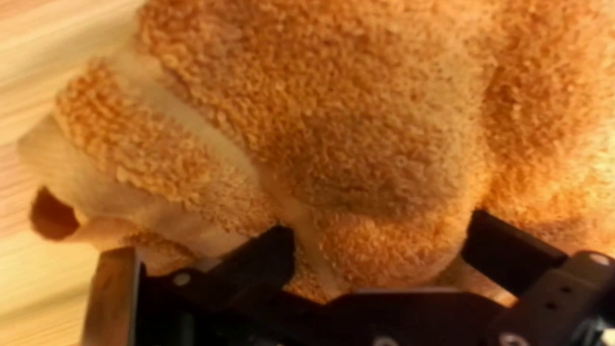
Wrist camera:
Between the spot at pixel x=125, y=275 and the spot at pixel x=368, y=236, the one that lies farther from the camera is the spot at pixel x=368, y=236.
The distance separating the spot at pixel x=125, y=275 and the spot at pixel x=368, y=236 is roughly 8 cm.
